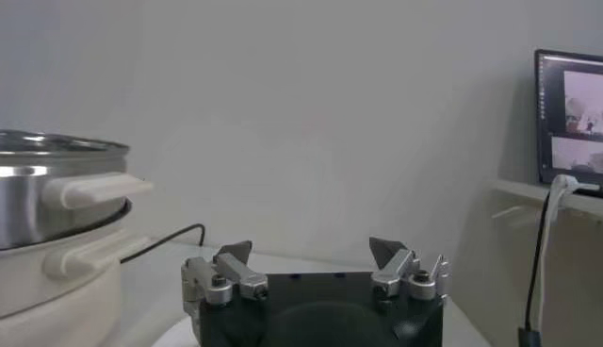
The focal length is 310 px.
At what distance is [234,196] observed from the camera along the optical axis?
2.192 feet

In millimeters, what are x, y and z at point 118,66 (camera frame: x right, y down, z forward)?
(-388, -235, 645)

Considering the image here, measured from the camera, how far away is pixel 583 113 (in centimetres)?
56.3

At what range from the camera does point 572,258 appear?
0.517 meters

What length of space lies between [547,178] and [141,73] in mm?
803

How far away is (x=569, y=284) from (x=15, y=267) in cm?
75.4

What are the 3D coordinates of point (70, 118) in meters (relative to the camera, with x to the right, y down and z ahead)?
(-0.503, -0.131, 0.662)

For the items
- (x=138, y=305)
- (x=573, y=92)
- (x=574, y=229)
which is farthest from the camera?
(x=573, y=92)

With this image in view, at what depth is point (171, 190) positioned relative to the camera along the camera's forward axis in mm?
671

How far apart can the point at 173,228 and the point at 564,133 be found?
2.583ft

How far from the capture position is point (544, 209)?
44.0 cm

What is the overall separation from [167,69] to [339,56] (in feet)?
1.176

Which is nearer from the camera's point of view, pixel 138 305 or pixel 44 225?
pixel 44 225

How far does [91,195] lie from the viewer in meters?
0.257

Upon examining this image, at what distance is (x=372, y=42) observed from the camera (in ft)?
2.043

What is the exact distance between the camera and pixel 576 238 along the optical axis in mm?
511

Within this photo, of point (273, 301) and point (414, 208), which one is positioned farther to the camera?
point (414, 208)

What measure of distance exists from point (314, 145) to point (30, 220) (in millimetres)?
485

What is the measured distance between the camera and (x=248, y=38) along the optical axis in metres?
0.630

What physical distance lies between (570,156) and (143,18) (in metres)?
0.856

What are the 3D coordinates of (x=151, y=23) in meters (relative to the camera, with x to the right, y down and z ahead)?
(-0.312, -0.319, 0.630)

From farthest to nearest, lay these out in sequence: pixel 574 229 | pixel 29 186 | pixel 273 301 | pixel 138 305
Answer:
pixel 574 229
pixel 138 305
pixel 29 186
pixel 273 301

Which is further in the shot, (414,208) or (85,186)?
(414,208)
